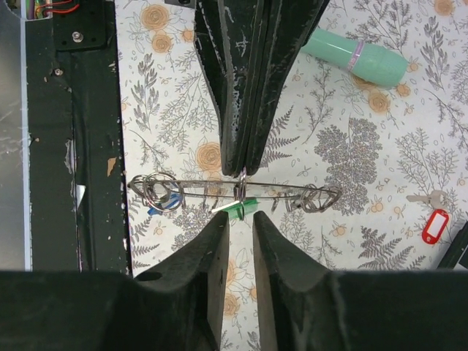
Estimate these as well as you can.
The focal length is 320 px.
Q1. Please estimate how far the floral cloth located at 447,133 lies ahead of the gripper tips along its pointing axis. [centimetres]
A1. 24 cm more.

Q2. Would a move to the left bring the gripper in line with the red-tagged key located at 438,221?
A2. nope

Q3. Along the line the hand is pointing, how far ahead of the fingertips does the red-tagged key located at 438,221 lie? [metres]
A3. Something like 0.14 m.

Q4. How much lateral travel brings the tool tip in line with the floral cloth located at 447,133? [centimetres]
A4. From here, 28 cm right.

